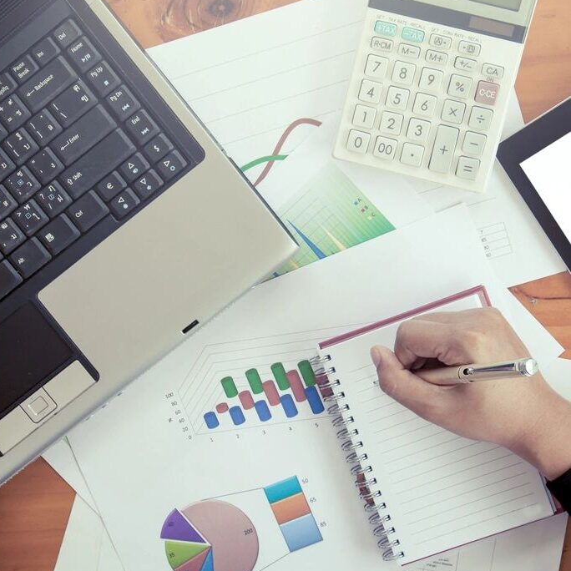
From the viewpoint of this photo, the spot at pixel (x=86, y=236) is 67.4 cm away.
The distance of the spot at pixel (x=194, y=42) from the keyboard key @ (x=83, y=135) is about 14.0 cm.
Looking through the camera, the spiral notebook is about 73.0 cm away.
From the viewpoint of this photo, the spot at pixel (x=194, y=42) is 75.6 cm away.
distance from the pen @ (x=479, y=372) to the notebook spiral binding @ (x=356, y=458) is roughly 13.0 cm
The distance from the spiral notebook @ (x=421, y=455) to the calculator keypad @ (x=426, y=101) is 23.8 cm.
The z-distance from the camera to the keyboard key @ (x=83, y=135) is 66.5 cm.
